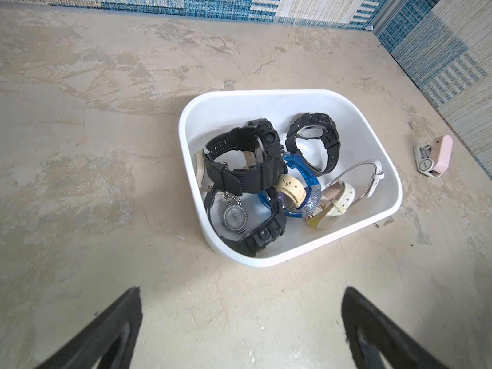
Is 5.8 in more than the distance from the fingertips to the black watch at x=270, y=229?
Yes
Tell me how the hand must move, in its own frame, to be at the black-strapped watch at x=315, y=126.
3.8 in to the right, 0.9 in up, 8.2 in forward
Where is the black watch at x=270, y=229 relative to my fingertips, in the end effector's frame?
0.9 in to the right, 1.2 in down, 3.1 in forward
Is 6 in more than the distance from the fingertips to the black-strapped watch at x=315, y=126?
No
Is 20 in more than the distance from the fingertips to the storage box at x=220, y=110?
Yes
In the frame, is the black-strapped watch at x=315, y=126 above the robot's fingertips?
Yes
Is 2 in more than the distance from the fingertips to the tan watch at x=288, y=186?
No
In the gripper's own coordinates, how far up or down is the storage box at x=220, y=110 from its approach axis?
1.9 in up
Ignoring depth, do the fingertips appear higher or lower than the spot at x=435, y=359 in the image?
Higher
